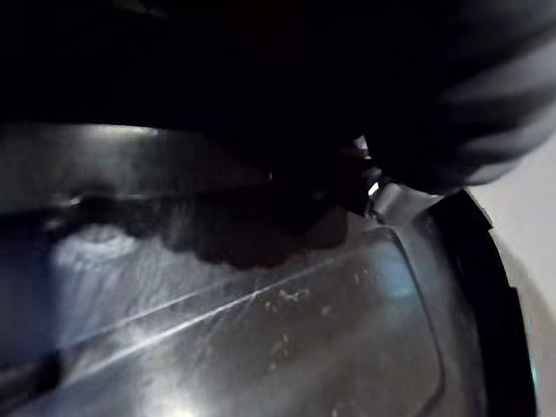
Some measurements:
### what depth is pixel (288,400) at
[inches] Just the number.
3.1

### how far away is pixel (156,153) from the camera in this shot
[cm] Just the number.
7.6

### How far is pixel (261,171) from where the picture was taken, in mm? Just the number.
93

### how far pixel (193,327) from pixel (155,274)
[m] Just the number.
0.017

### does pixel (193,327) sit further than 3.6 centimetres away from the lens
Yes

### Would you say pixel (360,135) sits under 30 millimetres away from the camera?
No

